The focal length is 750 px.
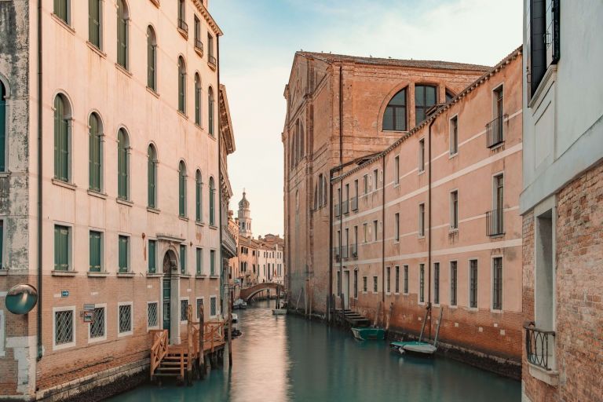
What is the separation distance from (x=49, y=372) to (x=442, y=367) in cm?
1218

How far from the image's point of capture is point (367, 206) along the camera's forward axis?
34.2 metres

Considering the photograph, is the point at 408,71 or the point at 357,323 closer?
the point at 357,323

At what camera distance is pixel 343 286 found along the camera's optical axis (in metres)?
39.1

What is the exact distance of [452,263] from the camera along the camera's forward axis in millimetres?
23078

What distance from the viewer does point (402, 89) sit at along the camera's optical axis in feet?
142

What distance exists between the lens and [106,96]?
1588 cm

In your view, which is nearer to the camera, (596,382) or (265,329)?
(596,382)

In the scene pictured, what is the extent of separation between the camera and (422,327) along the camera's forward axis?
25406 millimetres

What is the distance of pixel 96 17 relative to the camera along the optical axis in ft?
51.4

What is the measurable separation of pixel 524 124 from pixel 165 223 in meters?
12.1

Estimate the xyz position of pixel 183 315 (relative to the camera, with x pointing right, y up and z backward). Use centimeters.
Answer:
(-322, -311, -2041)

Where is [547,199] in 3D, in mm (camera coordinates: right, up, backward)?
(2468, 20, -7516)

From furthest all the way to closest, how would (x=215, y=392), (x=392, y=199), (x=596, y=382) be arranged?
1. (x=392, y=199)
2. (x=215, y=392)
3. (x=596, y=382)

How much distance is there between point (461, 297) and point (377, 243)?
1099 cm

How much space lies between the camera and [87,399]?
14.5 metres

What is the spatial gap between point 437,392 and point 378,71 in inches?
1062

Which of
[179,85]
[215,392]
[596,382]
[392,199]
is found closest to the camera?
[596,382]

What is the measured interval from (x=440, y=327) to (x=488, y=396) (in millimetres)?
6872

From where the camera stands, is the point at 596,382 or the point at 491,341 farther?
the point at 491,341

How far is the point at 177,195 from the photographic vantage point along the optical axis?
20391 mm

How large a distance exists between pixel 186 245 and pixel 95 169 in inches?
243

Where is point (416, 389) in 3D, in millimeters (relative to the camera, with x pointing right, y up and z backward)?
(2863, -4699, -18656)
